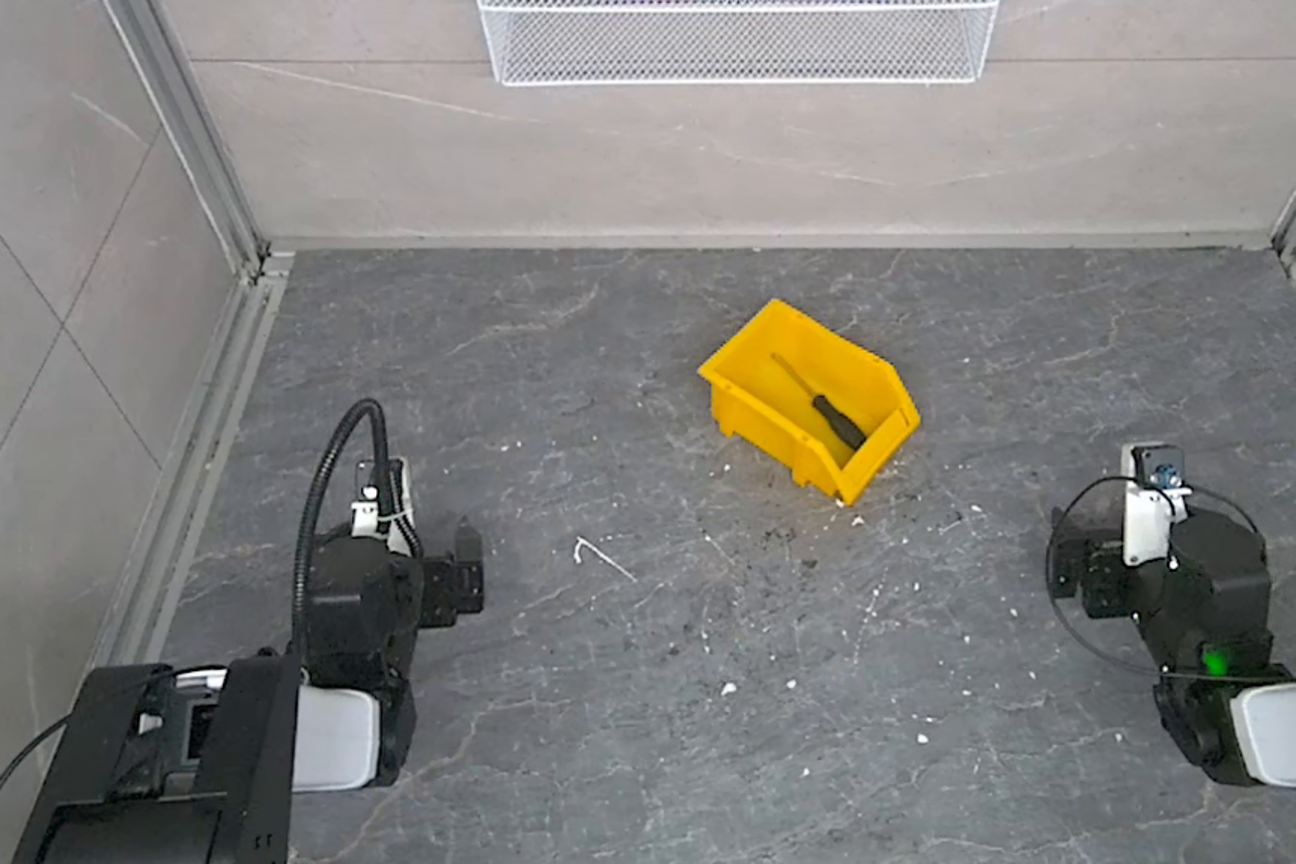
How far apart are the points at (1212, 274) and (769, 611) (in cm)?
65.0
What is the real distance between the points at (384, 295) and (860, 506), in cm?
56.5
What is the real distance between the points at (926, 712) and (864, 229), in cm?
57.0
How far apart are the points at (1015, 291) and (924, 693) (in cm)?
47.5
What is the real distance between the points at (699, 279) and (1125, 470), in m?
0.526
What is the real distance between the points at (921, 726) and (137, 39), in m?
0.936
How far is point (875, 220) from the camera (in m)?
1.265
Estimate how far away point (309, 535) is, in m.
0.703
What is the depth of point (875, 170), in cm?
120.1
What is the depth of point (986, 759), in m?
0.872
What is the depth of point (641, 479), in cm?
104.0
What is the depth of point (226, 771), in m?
0.470
